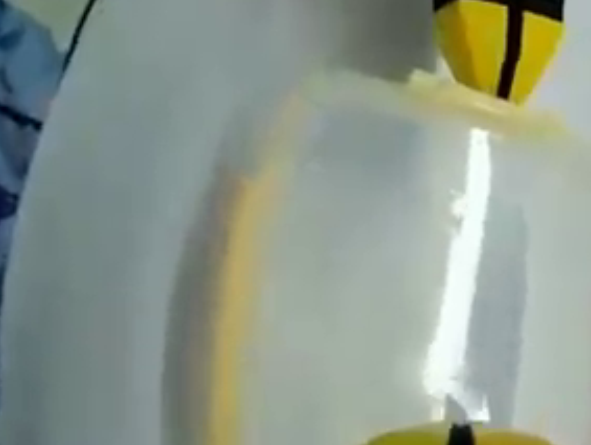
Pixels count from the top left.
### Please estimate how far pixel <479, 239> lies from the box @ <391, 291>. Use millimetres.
53 millimetres

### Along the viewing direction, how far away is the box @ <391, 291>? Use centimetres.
19.8 centimetres

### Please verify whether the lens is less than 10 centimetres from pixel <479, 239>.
No

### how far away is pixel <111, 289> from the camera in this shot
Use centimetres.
19.5 centimetres

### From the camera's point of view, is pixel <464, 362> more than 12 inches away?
No

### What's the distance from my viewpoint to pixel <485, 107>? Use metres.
0.151 metres

